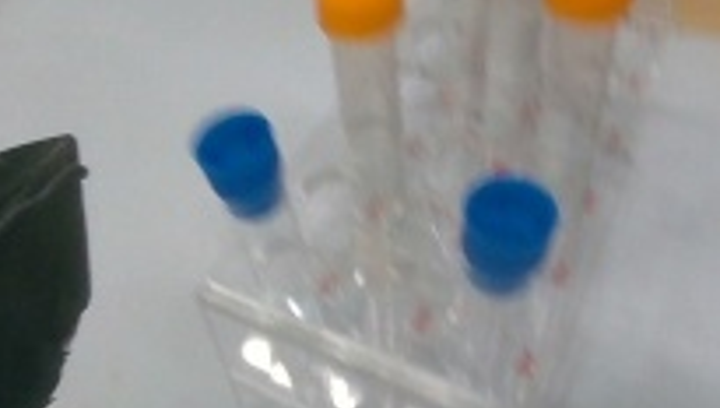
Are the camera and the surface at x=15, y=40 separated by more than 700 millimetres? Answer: No.
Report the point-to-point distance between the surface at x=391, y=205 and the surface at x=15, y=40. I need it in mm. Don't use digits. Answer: Two hundred sixty-five millimetres.
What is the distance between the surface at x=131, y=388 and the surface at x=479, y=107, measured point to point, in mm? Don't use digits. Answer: One hundred forty millimetres.
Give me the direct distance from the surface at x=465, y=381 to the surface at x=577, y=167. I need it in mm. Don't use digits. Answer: Sixty-nine millimetres.
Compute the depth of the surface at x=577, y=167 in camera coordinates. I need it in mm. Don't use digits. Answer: Two hundred one millimetres.
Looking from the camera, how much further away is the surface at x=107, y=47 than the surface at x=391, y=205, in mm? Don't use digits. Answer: One hundred sixty-five millimetres.
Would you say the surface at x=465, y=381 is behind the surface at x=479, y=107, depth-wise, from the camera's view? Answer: No.
